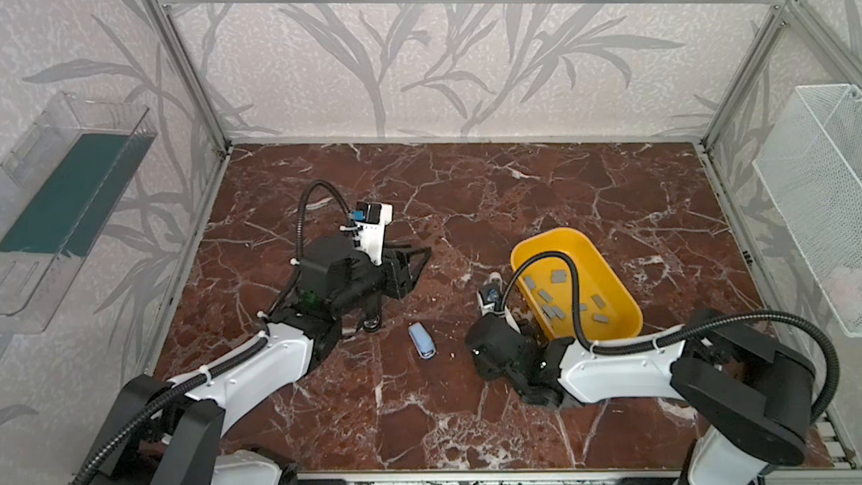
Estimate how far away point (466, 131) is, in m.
1.27
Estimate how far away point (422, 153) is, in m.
1.22
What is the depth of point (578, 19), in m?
1.04
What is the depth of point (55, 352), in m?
0.76
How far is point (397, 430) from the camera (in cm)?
82.9
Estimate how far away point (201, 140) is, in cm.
119.8
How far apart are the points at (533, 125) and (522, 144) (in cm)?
5.6
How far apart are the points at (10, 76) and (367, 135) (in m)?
0.70
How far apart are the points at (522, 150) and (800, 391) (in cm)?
81.1
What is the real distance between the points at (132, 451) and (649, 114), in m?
1.17
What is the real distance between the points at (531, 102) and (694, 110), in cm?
39.0
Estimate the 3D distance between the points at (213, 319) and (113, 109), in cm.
41.0
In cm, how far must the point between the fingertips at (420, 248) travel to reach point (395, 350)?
20.5
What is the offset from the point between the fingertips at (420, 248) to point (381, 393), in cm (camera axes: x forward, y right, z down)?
1.7, -6.7, 24.6
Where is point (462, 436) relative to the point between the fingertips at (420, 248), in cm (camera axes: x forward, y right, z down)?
-2.7, 6.9, 29.7
